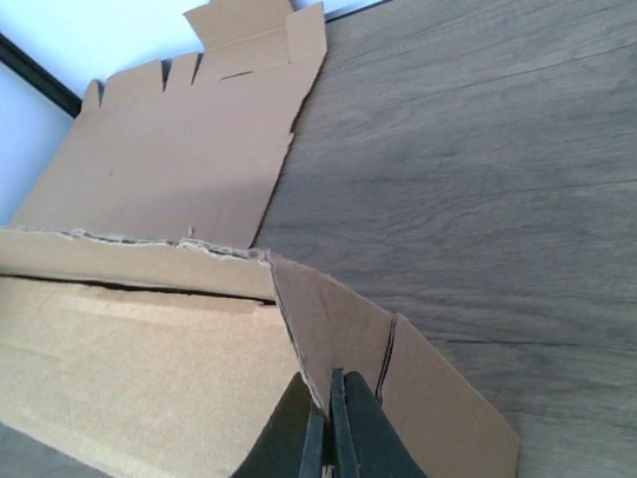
Point <350, 462> lies at roughly 62 millimetres from the camera.
Point <636, 210> lies at roughly 280 millimetres from the camera.
Point <585, 104> lies at roughly 335 millimetres from the camera.
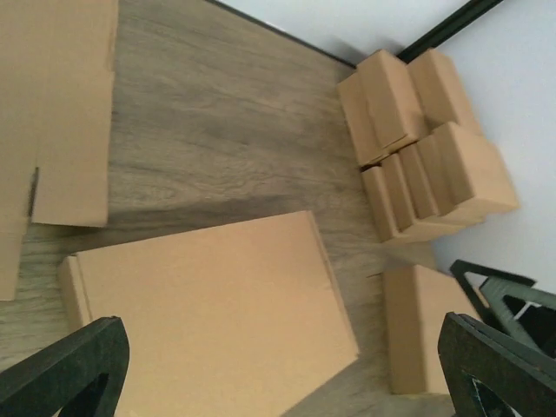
Point <226, 77> lies at roughly 496 millimetres from the camera.
Point <317, 178> lies at roughly 551 millimetres from the camera.
Point <118, 168> lies at roughly 351 millimetres from the camera.
